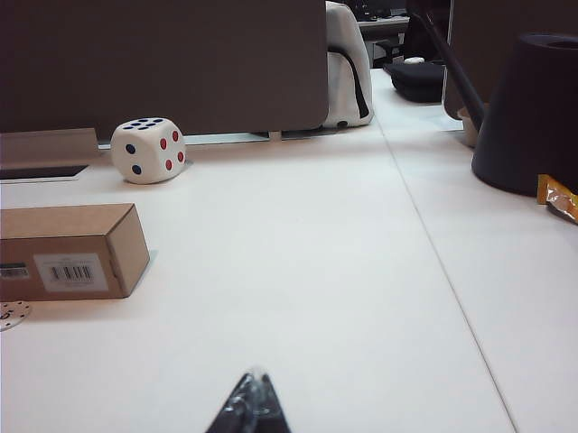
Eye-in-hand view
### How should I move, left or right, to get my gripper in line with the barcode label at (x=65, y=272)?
left

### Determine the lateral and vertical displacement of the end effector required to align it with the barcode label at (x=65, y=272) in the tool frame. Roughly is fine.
20cm to the left, 16cm down

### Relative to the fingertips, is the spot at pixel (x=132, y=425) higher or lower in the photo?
lower

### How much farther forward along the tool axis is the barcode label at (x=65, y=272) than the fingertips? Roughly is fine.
22cm

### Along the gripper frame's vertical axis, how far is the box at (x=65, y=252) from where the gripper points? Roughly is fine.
13cm down

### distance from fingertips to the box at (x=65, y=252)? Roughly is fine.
33cm

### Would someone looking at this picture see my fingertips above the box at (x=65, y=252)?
no

